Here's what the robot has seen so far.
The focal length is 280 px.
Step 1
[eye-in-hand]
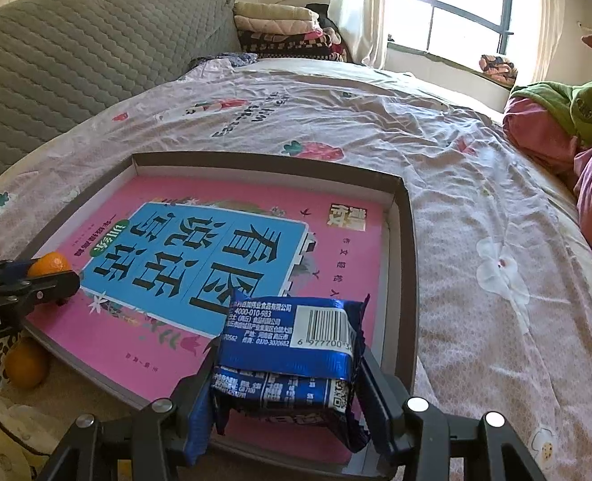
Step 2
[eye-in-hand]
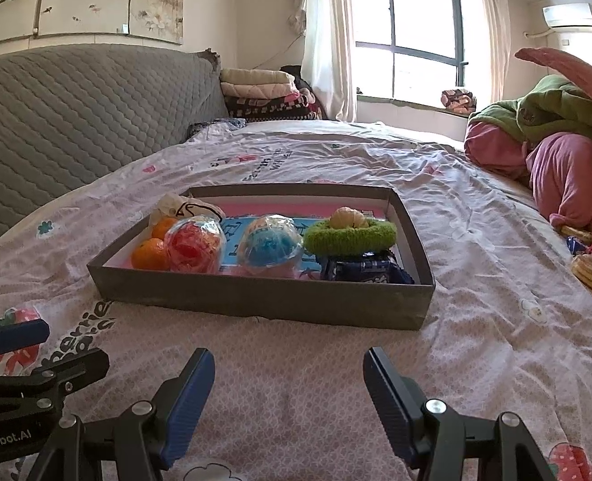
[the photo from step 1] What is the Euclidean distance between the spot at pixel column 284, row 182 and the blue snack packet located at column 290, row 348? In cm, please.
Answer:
19.0 cm
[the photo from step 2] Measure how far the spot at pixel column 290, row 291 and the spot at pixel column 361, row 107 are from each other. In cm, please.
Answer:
287.1 cm
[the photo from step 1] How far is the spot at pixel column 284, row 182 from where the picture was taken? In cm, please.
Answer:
25.9 cm
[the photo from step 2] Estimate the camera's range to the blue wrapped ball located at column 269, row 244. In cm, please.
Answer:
19.7 cm
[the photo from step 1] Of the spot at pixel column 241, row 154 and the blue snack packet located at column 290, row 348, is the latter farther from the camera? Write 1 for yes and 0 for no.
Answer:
0
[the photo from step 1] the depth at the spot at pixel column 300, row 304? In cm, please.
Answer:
11.3 cm
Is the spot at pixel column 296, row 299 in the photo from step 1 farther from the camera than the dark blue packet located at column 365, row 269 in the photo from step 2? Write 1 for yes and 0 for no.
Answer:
0
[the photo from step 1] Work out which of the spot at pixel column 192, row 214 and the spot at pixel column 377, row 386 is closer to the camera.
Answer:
the spot at pixel column 377, row 386
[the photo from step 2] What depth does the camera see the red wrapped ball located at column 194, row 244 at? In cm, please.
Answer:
20.6 cm
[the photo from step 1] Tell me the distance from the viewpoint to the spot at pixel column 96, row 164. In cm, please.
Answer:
31.4 cm
